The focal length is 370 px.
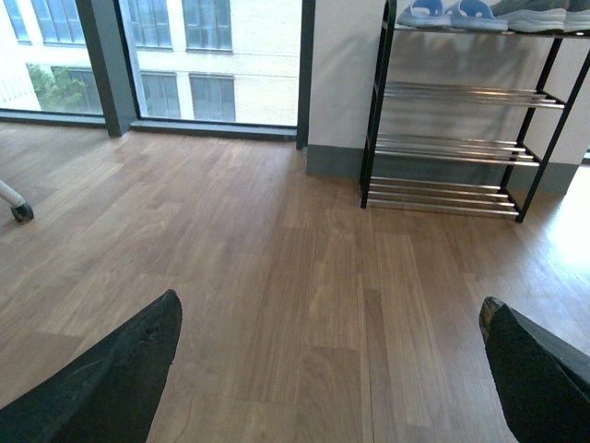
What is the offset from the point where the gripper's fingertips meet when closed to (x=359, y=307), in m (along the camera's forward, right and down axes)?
(0.695, 0.131, 0.154)

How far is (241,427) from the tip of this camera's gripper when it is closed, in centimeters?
56.2

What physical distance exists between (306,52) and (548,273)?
1140 millimetres

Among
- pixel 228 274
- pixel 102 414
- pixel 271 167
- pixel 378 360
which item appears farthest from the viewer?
pixel 271 167

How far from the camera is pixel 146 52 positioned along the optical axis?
1676mm

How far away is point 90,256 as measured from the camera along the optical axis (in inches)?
36.54

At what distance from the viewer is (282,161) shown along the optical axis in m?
1.483

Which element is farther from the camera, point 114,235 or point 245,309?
point 114,235

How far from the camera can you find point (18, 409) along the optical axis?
2.32 inches

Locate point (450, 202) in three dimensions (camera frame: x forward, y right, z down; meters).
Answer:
(1.216, 0.518, -0.081)

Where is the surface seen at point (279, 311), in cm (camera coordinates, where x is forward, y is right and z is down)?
(78.2, -3.1, 17.9)

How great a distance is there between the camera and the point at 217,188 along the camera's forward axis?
1.264m

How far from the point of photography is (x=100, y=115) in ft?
6.108

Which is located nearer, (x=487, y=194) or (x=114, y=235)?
(x=114, y=235)

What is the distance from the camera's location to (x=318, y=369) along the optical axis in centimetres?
66.4

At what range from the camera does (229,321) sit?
29.69 inches

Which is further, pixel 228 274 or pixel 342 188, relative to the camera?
pixel 342 188

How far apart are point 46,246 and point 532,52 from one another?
1463 mm

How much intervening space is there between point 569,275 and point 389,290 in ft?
1.554

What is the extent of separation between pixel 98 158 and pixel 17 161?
30.2 cm

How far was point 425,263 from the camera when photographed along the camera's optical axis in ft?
3.068

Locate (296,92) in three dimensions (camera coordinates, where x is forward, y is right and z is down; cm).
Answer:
(166.9, 0.9, -60.9)

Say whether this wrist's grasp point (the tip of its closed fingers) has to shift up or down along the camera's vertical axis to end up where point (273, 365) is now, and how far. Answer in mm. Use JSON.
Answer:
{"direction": "down", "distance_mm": 230}

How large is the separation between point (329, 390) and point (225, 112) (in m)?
1.460

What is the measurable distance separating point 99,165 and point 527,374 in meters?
1.574

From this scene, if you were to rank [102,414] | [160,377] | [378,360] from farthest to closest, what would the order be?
[378,360]
[160,377]
[102,414]

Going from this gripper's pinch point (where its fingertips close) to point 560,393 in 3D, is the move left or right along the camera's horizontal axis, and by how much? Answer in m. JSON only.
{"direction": "right", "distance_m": 0.043}
